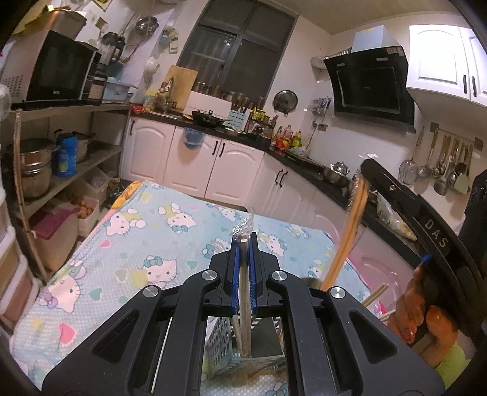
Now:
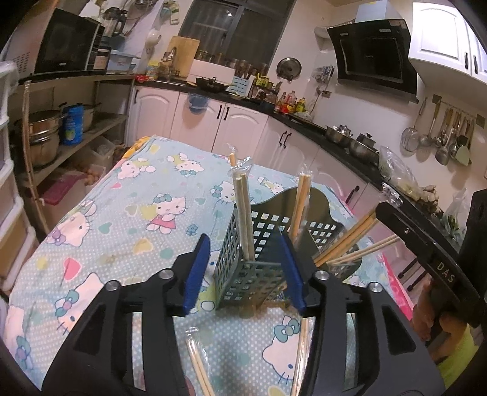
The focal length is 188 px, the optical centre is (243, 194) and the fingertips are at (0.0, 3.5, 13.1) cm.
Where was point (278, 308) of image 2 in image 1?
[270, 375]
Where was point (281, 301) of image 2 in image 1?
[273, 370]
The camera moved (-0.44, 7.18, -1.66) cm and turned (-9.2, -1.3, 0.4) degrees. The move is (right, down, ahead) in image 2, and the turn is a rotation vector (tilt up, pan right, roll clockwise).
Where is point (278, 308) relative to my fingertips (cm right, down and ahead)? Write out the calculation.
Same point in image 1: (270, 375)
Lens distortion: too large to triangulate
Depth by eye: about 23.5 cm
Right of the camera: about 5.1 cm
Down from the camera: about 16.6 cm
Offset = (right, down, depth) - fingertips = (5.1, 16.6, 23.5) - (0.0, 3.5, 13.1) = (5.1, 13.1, 10.4) cm
Between the fingers? no
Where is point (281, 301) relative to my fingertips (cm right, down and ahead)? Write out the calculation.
Same point in image 1: (273, 370)
Lens distortion: too large to triangulate
Depth by eye: about 23.7 cm
Right of the camera: about 5.5 cm
Down from the camera: about 15.6 cm
Offset = (right, down, depth) - fingertips = (5.5, 15.6, 23.7) - (0.0, 3.5, 13.1) = (5.5, 12.1, 10.6) cm
Between the fingers? no
